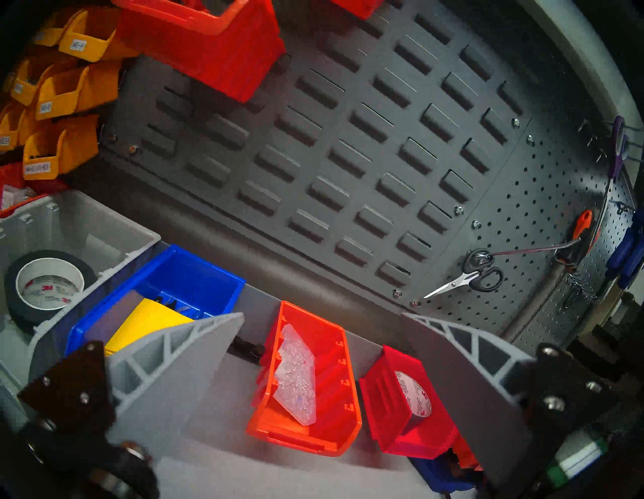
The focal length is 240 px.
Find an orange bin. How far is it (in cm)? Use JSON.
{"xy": [333, 389], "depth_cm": 29.5}
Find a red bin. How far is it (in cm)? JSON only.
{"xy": [408, 411], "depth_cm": 27.8}
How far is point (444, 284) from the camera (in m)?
0.38
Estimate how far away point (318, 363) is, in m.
0.34
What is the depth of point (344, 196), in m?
0.32
